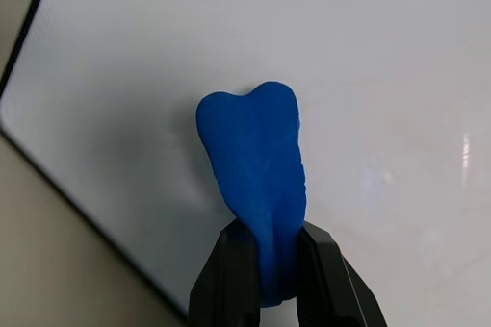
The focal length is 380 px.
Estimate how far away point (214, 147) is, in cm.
11.1
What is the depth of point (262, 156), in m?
0.114
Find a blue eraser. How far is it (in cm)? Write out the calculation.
Pixel: (247, 133)
Edges: (243, 96), (284, 299)
Size in the image = √((284 - 243)² + (299 - 96)²) = 207 px
Physical size ≈ 6.4 cm
Distance = focal length · physical size / size in the image = 380 · 6.4 / 207 = 11.7 cm
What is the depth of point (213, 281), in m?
0.093
